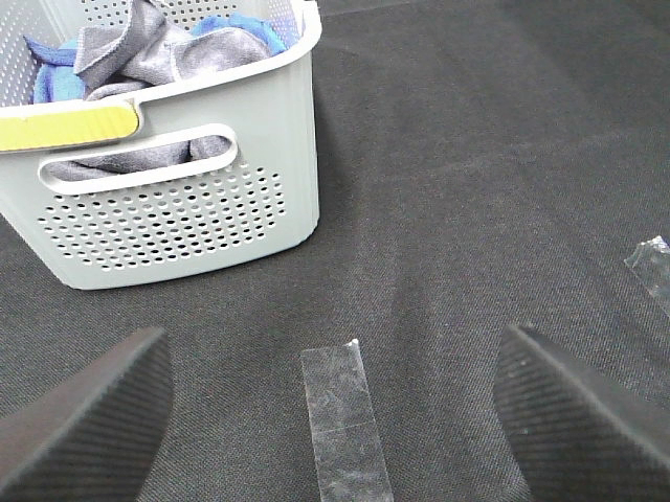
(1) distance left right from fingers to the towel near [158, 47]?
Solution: 148 millimeters to the left.
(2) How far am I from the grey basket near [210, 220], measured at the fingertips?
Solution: Around 285 millimeters.
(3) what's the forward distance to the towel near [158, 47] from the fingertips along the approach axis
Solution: Around 385 millimeters.
